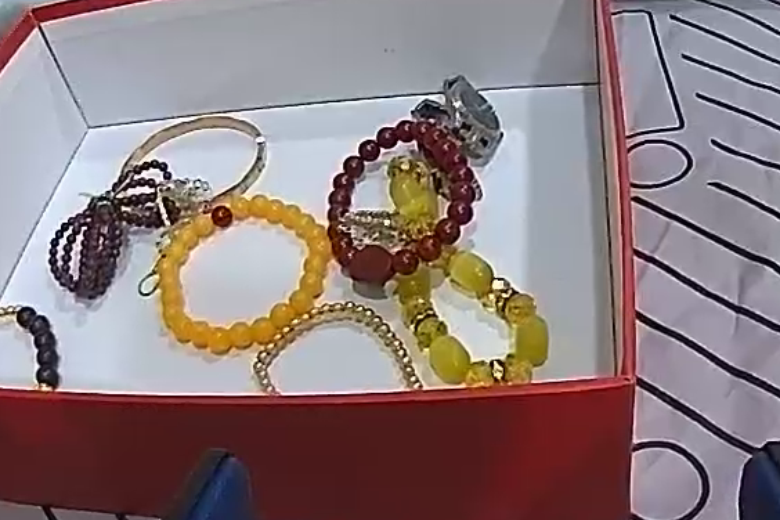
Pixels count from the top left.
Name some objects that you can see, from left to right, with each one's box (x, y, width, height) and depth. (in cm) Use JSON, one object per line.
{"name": "dark brown bead bracelet", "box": [47, 160, 144, 140], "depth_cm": 28.0}
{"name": "yellow bead bracelet", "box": [151, 195, 181, 160], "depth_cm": 28.7}
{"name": "dark red bead bracelet", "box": [326, 118, 154, 170], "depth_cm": 26.0}
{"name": "yellow bead bracelet", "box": [394, 249, 156, 137], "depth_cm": 23.8}
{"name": "silver wristwatch", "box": [414, 76, 88, 89], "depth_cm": 29.3}

